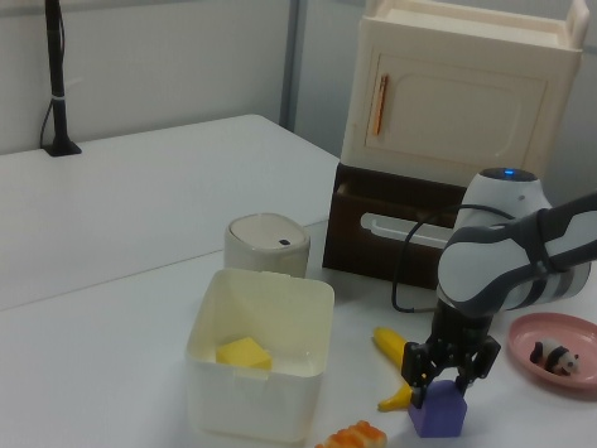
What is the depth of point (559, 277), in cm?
85.2
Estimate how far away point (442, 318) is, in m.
1.013
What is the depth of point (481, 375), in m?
1.089
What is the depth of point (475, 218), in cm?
92.6
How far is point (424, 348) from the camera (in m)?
1.033
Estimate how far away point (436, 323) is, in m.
1.027
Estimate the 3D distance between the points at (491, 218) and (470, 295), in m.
0.132
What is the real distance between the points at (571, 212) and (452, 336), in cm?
31.0
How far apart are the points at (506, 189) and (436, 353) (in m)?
0.250
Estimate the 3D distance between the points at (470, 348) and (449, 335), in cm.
6.1
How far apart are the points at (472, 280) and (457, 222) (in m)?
0.156
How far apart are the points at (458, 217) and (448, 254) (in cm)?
12.4
